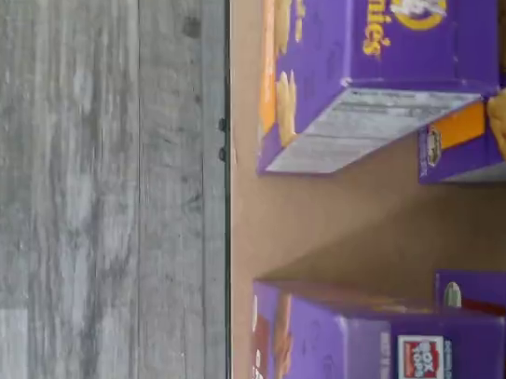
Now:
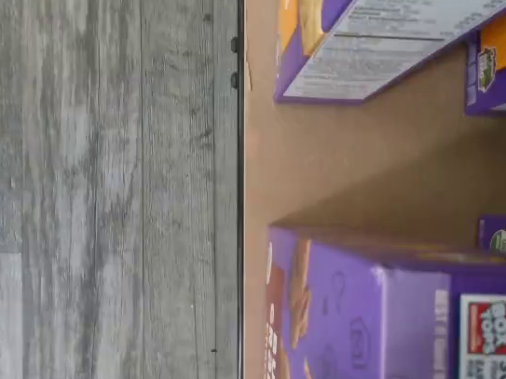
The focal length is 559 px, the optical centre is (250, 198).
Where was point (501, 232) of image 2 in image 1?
[453, 284]
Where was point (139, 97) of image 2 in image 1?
[136, 166]
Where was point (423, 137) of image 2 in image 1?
[384, 203]
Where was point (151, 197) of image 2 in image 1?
[146, 256]
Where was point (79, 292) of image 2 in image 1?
[80, 344]
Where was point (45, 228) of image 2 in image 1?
[50, 285]
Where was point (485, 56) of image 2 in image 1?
[432, 137]
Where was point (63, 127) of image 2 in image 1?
[69, 193]
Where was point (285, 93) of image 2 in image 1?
[266, 168]
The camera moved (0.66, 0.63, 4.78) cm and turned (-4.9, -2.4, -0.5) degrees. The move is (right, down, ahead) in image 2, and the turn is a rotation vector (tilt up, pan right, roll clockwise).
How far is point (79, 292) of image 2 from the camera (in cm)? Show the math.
Same point in image 1: (80, 344)
Lens distortion: small
With the camera's turn undone = (80, 344) rotated by (4.9, 2.4, 0.5) degrees = (107, 291)
Shift in x = 107 − 79 = 28 px
Pixels from centre = 107 − 250 = -143 px
Depth = (focal length × move right − pixels from centre × move ahead) / shift = (559 × 0.66 − (-143) × 4.78) / 28 = (368.94 − (-683.54)) / 28 = 1052.48 / 28 = 37.6 cm
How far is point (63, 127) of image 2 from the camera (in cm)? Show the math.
Same point in image 1: (69, 193)
Lens distortion: small
With the camera's turn undone = (69, 193) rotated by (4.9, 2.4, 0.5) degrees = (94, 144)
Shift in x = 94 − 63 = 31 px
Pixels from centre = 94 − 250 = -156 px
Depth = (focal length × move right − pixels from centre × move ahead) / shift = (559 × 0.66 − (-156) × 4.78) / 31 = (368.94 − (-745.68)) / 31 = 1114.62 / 31 = 36.0 cm
